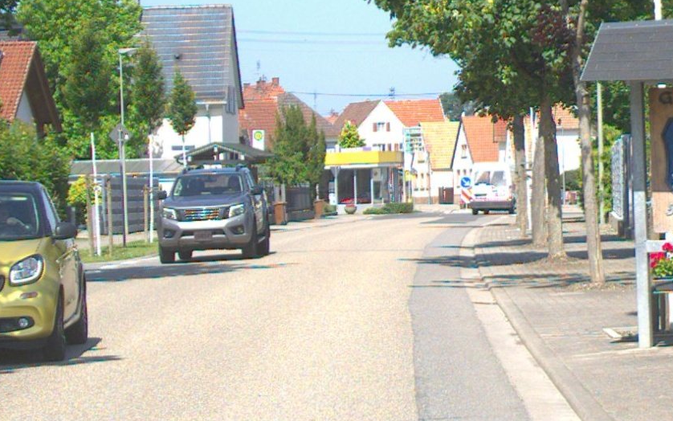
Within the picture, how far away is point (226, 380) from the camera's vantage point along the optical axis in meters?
20.3

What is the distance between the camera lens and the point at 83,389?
19.6 metres

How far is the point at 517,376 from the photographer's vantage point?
20.5 m

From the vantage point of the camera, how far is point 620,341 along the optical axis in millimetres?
24083

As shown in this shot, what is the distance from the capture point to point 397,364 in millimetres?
22009

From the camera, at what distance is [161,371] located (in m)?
21.2

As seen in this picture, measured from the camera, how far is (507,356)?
22862 millimetres

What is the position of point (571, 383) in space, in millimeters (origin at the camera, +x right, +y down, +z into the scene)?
(1715, 1255, 20082)

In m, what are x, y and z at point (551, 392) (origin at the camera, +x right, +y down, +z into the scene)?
(1.51, 1.27, 19.33)

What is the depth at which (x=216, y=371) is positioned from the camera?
69.6ft

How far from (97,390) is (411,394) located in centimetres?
237

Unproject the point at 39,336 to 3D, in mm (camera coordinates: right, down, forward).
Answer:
(-2446, 1032, 22767)

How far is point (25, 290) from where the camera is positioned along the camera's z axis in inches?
898
